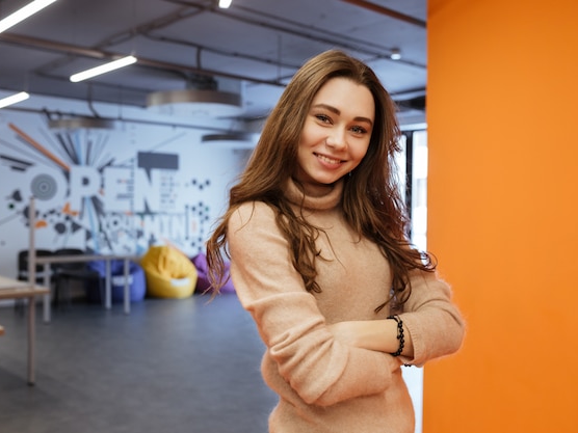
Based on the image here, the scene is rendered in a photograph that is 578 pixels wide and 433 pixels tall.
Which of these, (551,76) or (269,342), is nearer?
(269,342)

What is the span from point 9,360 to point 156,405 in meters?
2.22

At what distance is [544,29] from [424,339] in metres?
1.77

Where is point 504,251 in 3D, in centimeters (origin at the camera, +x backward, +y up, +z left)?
(-268, -16, -96)

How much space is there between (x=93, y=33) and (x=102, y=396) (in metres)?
4.23

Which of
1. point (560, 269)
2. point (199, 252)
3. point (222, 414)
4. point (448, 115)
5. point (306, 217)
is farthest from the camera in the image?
point (199, 252)

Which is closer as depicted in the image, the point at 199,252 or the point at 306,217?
the point at 306,217

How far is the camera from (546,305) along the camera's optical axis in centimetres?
250

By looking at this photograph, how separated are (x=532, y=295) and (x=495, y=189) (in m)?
0.50

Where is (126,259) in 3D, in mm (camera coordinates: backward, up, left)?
(-8978, -635, 2422)

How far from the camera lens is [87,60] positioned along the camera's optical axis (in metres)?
8.25

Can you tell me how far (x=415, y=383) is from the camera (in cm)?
538

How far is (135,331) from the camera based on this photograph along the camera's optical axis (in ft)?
24.5

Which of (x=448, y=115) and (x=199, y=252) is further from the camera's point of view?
(x=199, y=252)

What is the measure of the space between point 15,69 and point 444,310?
8.74 meters

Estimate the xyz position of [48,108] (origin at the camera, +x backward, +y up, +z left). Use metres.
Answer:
(-10.34, 1.85, 4.12)

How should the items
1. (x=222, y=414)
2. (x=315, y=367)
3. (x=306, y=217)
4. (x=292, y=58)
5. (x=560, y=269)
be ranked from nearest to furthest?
(x=315, y=367)
(x=306, y=217)
(x=560, y=269)
(x=222, y=414)
(x=292, y=58)

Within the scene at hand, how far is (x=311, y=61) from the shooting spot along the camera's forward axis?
1328mm

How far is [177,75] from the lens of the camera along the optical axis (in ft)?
29.3

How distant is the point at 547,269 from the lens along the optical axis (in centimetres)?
250

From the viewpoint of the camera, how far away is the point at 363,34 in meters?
6.96

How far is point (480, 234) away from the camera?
110 inches

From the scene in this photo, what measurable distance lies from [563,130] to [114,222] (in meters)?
9.69
